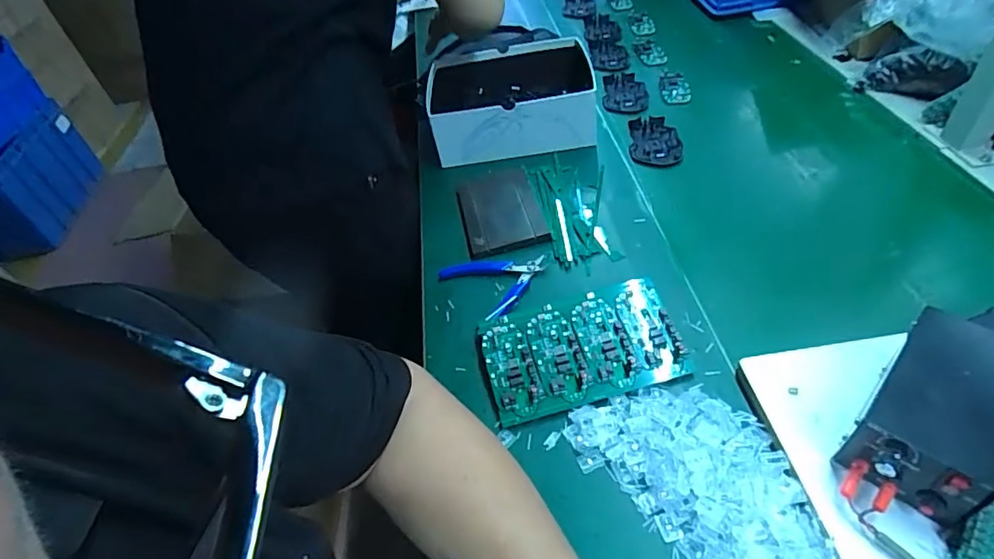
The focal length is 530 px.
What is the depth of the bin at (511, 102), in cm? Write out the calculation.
Edges: (426, 115), (596, 89)
Actual size ≈ 25.8 cm
Size in the image = √((596 − 426)² + (115 − 89)²) = 172 px
Depth = focal length × actual size ÷ size in the image = 530 × 25.8 ÷ 172 = 79.5 cm
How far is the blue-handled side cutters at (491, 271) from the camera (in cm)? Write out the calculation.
Edges: (438, 277), (546, 267)
Actual size ≈ 12.5 cm
Size in the image = √((546 − 438)² + (277 − 267)²) = 108 px
Depth = focal length × actual size ÷ size in the image = 530 × 12.5 ÷ 108 = 61.3 cm
